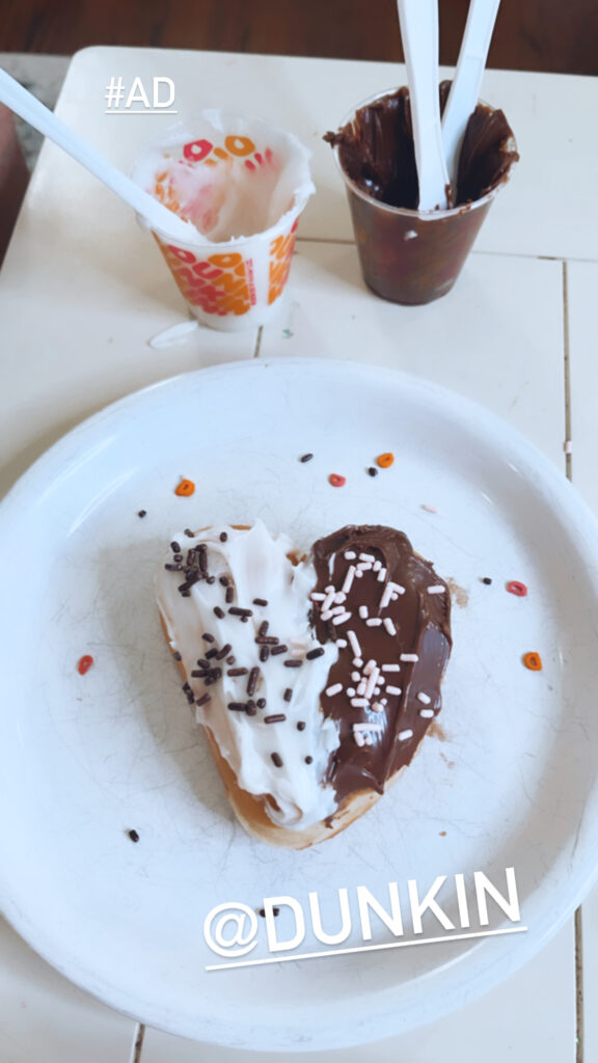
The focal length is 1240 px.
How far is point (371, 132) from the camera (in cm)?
41.0
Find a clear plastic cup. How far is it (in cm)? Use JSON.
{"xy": [411, 239], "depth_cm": 40.0}
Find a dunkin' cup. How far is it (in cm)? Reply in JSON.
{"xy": [392, 195], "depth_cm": 42.2}
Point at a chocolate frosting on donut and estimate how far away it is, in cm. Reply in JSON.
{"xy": [382, 649], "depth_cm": 35.5}
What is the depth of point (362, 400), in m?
0.406
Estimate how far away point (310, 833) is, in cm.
34.9
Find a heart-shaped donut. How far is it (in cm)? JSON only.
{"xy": [306, 668], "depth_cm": 35.2}
